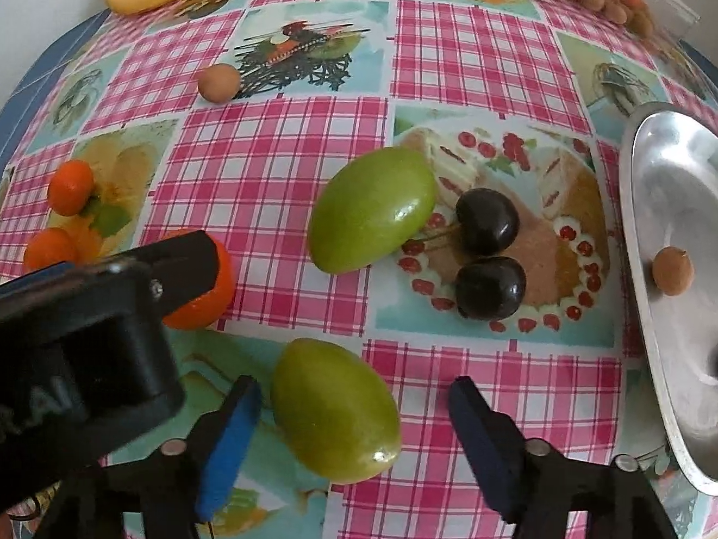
Is the dark fruit at 490,287 lost if only the right half of the frame is kept?
Answer: No.
Someone told to hand over the left one of the dark fruit at 490,287 and the green mango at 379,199, as seen in this photo, gives the dark fruit at 490,287. Was that wrong?
Answer: Yes.
Suppose the photo is turned upside down. Does the dark fruit at 490,287 end up nearer the top than the green mango?
Answer: Yes.
